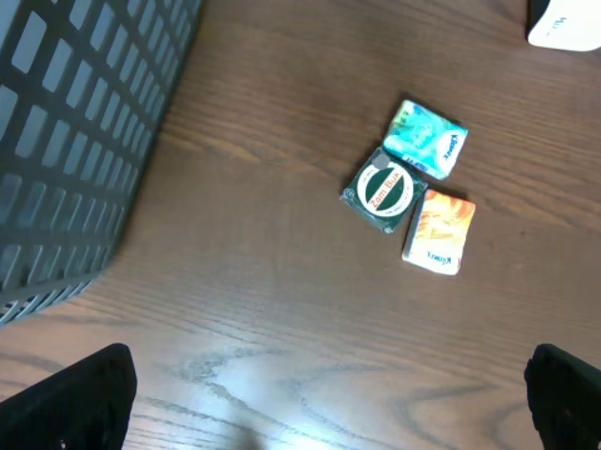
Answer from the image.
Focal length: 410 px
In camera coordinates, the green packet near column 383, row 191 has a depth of 40 cm.
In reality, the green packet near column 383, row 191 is 6 cm wide.
